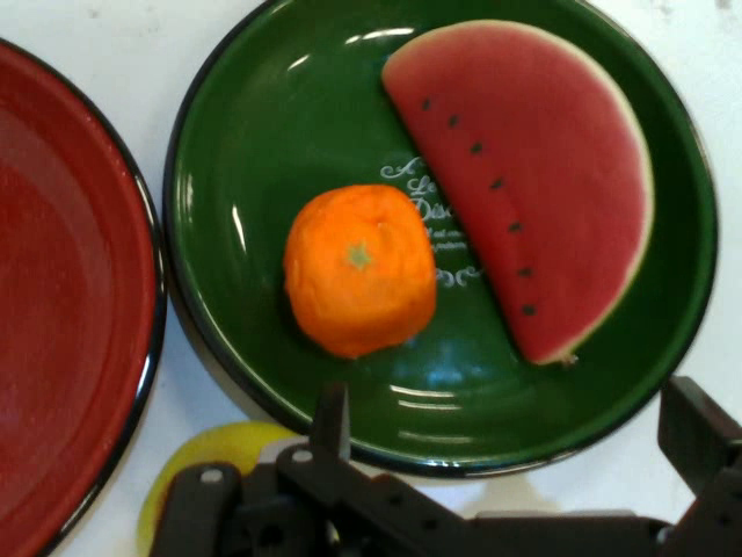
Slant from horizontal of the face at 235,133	43 deg
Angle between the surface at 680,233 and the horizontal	54 deg
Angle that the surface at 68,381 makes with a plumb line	72 deg
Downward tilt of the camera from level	73 deg
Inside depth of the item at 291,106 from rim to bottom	3.2cm
